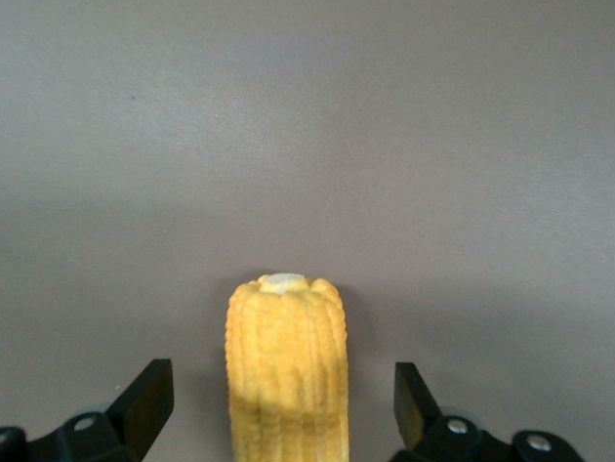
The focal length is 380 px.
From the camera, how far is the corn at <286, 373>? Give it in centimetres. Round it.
15 cm.
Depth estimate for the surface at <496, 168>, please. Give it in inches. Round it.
It's 7 in away.
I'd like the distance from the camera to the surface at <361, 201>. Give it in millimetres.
Roughly 182 mm.
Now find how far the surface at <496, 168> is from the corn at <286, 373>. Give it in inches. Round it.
Looks like 5 in.
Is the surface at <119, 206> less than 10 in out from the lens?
Yes.
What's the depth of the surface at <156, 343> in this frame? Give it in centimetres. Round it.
I'd say 19 cm.
